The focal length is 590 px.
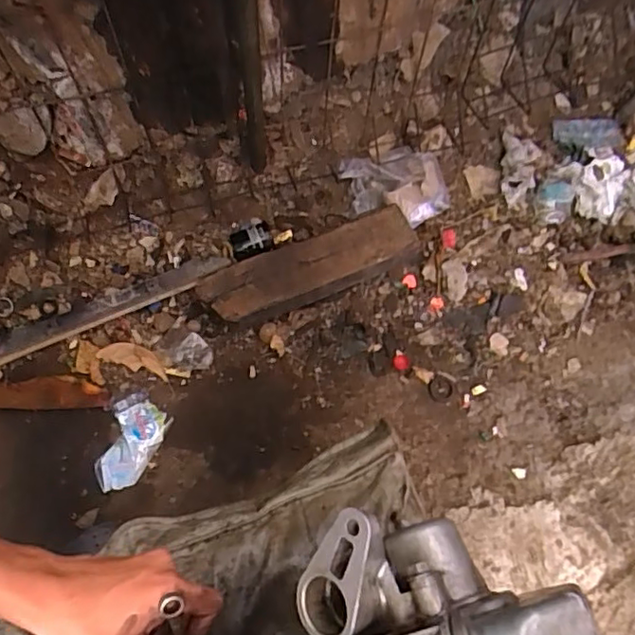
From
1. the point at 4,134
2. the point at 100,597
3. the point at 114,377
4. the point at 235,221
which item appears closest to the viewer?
the point at 100,597

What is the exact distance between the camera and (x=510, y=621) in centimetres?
31.6

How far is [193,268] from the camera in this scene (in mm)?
1174

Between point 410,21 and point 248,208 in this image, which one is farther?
point 248,208

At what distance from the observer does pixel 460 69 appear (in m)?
1.253

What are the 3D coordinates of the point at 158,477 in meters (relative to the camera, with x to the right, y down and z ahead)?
(-0.304, 0.303, 1.095)

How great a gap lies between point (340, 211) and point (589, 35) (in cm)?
62.7

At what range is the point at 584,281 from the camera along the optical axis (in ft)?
4.297

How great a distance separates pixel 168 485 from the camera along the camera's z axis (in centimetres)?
109.1

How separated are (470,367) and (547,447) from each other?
199 mm

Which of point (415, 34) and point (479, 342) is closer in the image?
point (415, 34)

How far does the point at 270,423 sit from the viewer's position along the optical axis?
3.790 feet

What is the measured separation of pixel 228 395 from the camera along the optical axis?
3.840 feet

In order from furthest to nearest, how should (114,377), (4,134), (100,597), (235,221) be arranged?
(235,221) > (114,377) > (4,134) > (100,597)

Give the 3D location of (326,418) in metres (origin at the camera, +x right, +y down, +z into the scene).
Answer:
(0.012, 0.197, 1.170)

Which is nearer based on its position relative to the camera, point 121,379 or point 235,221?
point 121,379

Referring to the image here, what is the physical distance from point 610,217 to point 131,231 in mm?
1026

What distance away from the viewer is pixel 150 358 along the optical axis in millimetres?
1152

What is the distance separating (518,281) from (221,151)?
0.673 m

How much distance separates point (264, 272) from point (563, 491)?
2.244 ft

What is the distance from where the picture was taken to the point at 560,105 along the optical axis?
134.0cm

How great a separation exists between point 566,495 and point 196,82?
38.95 inches

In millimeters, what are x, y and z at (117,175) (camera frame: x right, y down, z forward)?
(-413, -291, 1153)
